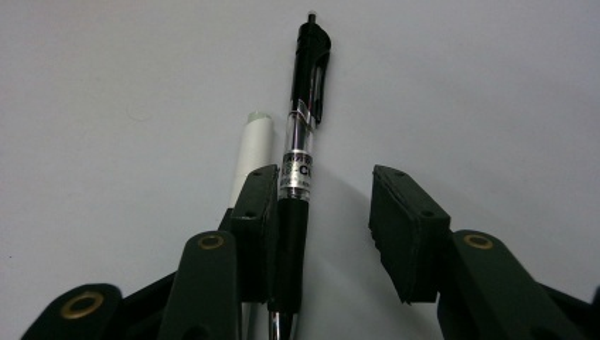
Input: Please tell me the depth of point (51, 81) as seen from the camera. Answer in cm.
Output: 15.5 centimeters.
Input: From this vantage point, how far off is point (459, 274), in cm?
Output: 6.1 centimeters.
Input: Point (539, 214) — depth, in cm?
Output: 11.3 centimeters.
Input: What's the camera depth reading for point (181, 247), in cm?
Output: 11.9 centimeters.
